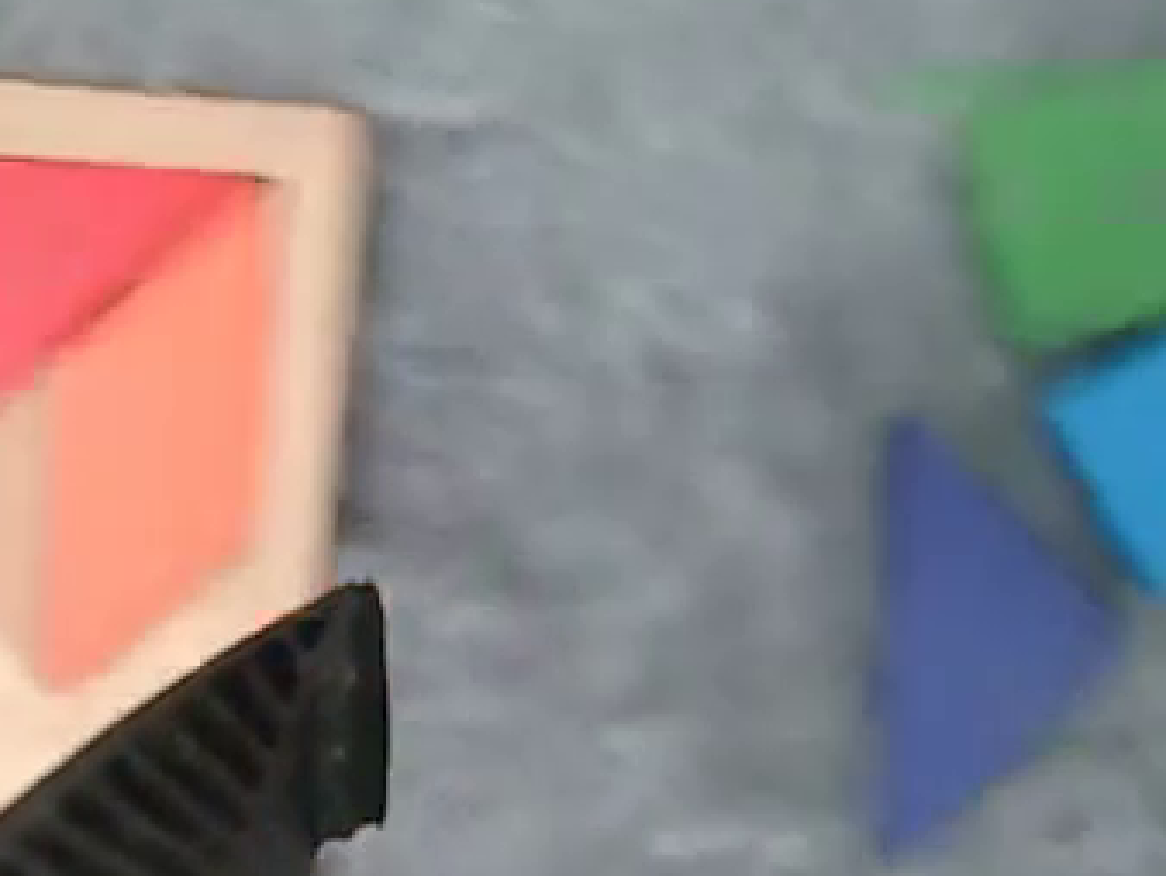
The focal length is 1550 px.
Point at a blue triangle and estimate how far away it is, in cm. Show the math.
Pixel: (1002, 639)
Edges: (882, 639), (1117, 647)
Size in the image = √((1117 − 882)² + (647 − 639)²) = 235 px
True size ≈ 3.3 cm
Distance from the camera = focal length × true size ÷ size in the image = 1550 × 3.3 ÷ 235 = 21.8 cm
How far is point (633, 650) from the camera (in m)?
0.23
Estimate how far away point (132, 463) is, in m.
0.21
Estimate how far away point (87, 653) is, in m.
0.21
